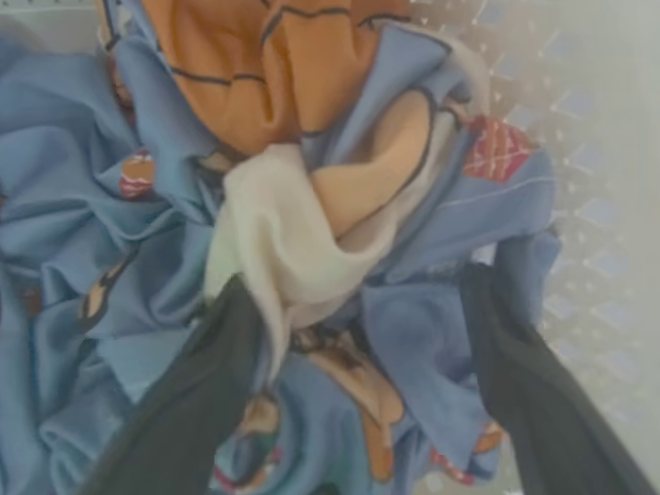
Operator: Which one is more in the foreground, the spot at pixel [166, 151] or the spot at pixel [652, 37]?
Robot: the spot at pixel [652, 37]
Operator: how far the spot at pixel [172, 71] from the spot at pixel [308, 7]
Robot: 3cm
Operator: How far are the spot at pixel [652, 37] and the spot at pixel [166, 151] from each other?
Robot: 10cm
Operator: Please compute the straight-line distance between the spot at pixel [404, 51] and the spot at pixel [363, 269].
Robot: 4cm
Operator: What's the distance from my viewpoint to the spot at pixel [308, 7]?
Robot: 10cm
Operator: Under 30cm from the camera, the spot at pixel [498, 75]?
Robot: yes
